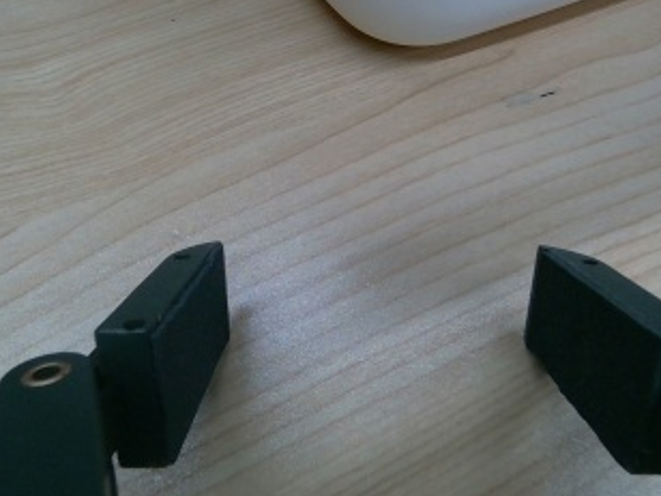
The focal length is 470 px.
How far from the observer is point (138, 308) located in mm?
69

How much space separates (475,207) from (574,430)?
58mm

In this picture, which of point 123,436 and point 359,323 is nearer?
point 123,436

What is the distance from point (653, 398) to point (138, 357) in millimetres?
69

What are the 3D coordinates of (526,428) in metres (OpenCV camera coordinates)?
(0.042, 0.038, 0.098)

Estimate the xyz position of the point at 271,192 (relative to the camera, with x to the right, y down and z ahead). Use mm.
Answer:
(-16, -15, 127)

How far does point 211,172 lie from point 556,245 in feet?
0.31

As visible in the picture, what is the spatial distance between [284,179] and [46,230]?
63 mm

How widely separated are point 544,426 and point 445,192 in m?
0.06

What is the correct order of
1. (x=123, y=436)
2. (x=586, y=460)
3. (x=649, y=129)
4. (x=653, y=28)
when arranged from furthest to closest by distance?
(x=653, y=28)
(x=649, y=129)
(x=586, y=460)
(x=123, y=436)

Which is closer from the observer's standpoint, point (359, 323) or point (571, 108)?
point (359, 323)

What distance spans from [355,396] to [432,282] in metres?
0.03

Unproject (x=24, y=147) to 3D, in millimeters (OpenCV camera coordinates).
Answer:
(-88, -29, 134)

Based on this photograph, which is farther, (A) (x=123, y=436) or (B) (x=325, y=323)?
(B) (x=325, y=323)

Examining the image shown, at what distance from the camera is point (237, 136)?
0.447 ft

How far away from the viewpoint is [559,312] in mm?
81

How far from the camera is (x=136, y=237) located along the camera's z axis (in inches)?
4.72

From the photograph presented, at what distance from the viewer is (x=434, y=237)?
0.395ft

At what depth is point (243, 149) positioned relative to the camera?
5.27 inches

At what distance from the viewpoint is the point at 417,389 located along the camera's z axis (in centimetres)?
10.2

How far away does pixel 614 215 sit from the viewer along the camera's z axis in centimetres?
12.4

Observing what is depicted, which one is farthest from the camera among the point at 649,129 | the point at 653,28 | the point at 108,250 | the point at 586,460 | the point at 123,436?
the point at 653,28

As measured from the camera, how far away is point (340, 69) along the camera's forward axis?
150 millimetres
